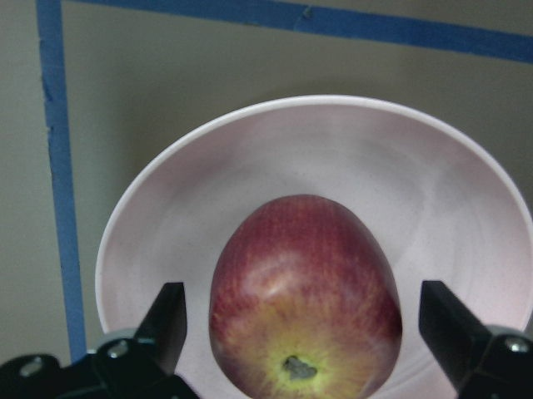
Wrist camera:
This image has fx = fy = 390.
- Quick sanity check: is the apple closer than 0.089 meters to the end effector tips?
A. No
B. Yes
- B.
